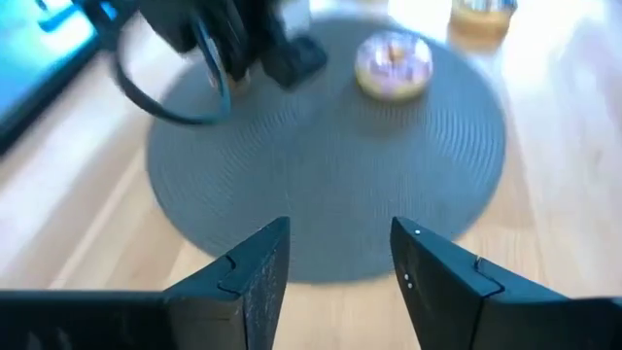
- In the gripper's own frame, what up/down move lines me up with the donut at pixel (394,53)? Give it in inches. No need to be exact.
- It's 3 inches up in the gripper's frame.
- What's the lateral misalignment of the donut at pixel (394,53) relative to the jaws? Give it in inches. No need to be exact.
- I'd say 3 inches right.
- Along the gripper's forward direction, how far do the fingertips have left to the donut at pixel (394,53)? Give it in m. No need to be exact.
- I'd say 0.27 meters.
